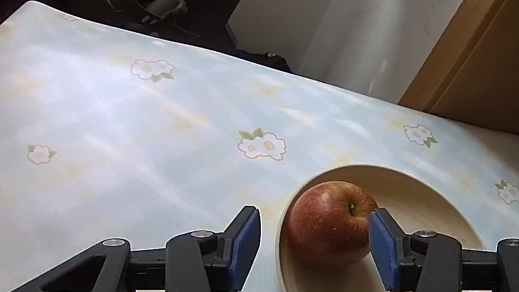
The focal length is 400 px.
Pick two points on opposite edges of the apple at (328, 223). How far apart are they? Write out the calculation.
Physical size ~ 6.1 cm
Edges: (320, 268), (336, 181)
Apparent size = sqrt((336 - 320)**2 + (268 - 181)**2) = 88 px
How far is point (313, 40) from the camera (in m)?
1.14
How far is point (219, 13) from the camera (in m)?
0.74
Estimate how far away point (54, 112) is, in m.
0.29
